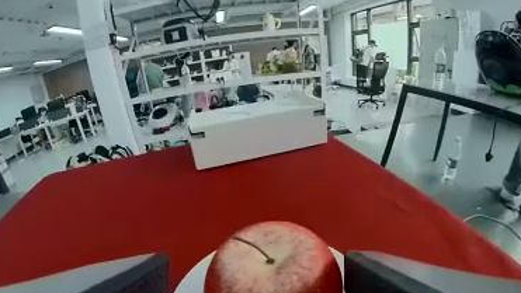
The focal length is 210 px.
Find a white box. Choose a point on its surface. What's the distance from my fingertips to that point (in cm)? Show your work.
Where the fingertips would meet: at (275, 249), depth ~ 11.0 cm
White box: at (240, 132), depth ~ 35.3 cm
Forward = object depth - fingertip depth = 35.3 - 11.0 = 24.3 cm
Right of the fingertips ~ -4.3 cm
Down from the fingertips ~ -8.6 cm
Distance = sqrt(forward**2 + right**2 + down**2) = sqrt(24.3**2 + (-4.3)**2 + (-8.6)**2) = 26.1 cm
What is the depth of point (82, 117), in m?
4.880
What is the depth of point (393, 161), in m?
1.676
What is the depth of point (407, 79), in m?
4.658
